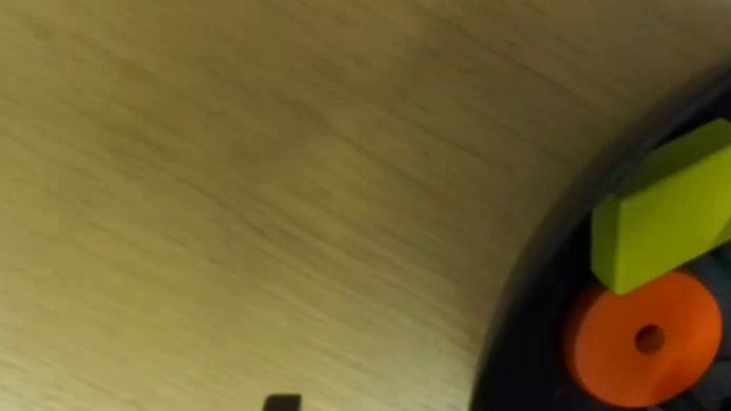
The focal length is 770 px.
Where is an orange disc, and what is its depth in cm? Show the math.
Location: (644, 334)
Edges: (566, 358), (721, 325)
Size in pixels = √((721 - 566)² + (358 - 325)²) = 158 px
True size ≈ 3.7 cm
Distance = focal length · true size / size in pixels = 770 · 3.7 / 158 = 18.0 cm
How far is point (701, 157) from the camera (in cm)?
16.1
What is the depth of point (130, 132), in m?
0.180
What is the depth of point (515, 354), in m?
0.183
